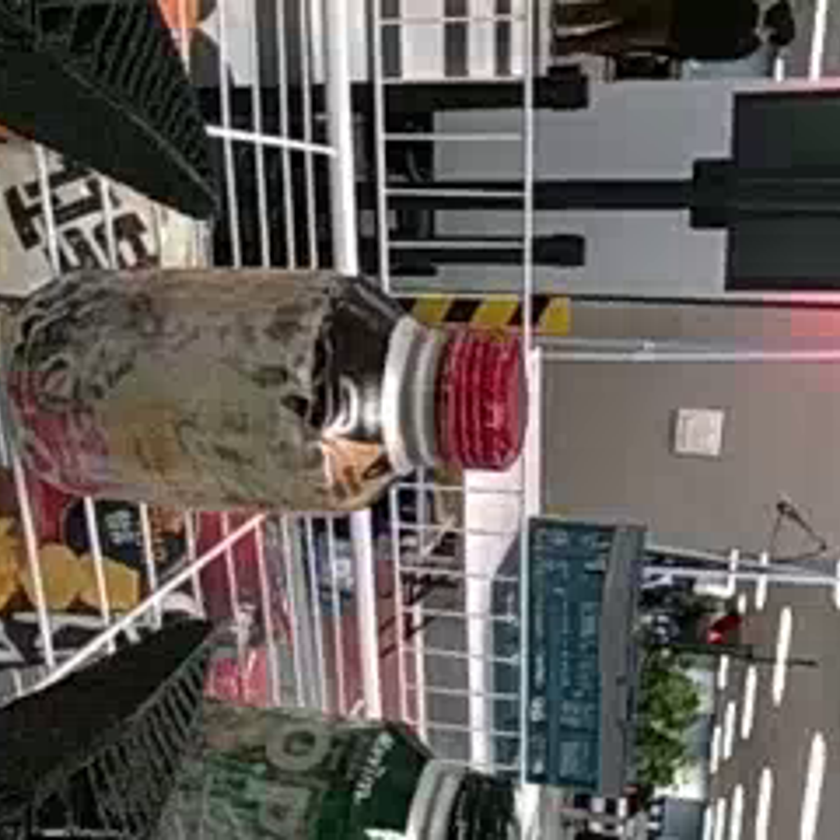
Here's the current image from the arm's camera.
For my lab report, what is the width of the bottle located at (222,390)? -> 0.060 m
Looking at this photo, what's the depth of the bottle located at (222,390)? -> 0.180 m
